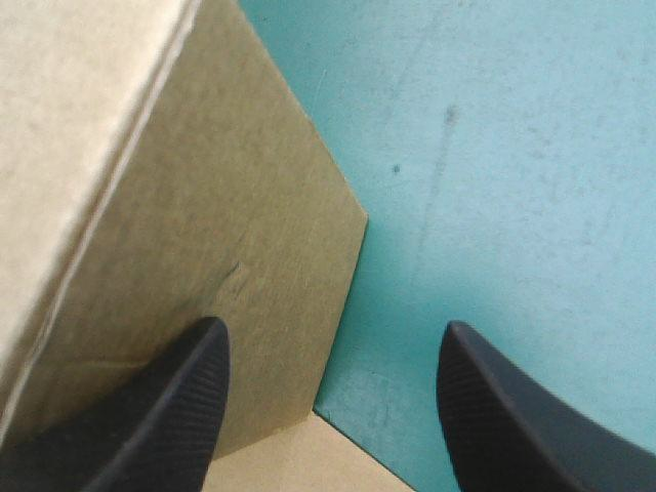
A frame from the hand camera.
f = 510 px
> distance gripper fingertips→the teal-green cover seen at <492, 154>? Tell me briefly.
The separation between the fingertips and the teal-green cover seen at <492, 154> measures 163 mm.
